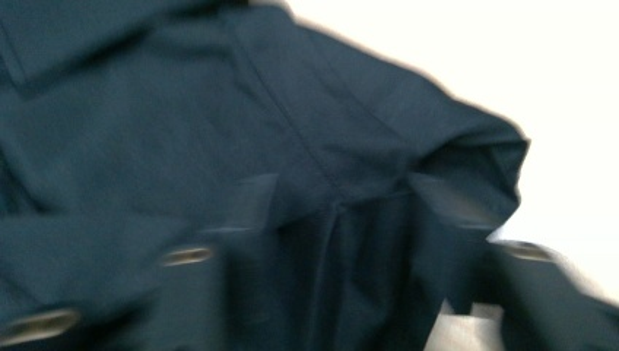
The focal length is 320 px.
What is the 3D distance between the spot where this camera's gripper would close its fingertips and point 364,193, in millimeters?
18

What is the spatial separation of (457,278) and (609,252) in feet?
0.311

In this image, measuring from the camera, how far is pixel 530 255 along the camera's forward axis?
6.5 cm

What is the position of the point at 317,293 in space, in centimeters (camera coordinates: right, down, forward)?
(0.3, 3.8, 10.3)

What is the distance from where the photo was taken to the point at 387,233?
11.2 cm

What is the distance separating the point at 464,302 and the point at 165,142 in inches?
5.99

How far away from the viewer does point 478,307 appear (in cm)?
7.2

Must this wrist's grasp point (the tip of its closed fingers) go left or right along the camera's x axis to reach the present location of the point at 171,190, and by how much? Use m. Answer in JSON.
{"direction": "left", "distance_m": 0.074}

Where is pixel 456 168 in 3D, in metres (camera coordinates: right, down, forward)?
(0.060, -0.003, 0.128)

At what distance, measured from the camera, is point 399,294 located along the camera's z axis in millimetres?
100

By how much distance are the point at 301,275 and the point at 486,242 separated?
0.201 ft

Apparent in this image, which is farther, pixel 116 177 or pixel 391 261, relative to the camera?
pixel 116 177

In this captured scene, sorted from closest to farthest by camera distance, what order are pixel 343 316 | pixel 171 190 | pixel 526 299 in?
pixel 526 299 → pixel 343 316 → pixel 171 190

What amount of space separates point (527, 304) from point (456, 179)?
76mm

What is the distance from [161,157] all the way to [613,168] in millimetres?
206

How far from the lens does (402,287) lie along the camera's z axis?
101mm

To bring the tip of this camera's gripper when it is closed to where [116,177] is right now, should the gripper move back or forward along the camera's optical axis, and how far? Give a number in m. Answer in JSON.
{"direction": "forward", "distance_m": 0.043}

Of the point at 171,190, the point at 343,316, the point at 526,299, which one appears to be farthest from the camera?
the point at 171,190

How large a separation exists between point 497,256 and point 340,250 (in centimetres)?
5.6

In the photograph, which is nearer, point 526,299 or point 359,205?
point 526,299

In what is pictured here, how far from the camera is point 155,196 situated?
148 millimetres

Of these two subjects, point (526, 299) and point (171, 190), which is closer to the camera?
point (526, 299)

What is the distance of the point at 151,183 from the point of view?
153 millimetres

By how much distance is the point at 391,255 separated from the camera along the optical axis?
0.351 ft

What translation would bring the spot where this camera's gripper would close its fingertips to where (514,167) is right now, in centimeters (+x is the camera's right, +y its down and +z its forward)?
(6.9, -0.9, 0.8)

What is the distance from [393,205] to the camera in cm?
11.8

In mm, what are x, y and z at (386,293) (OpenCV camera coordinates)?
(25, 38, 101)
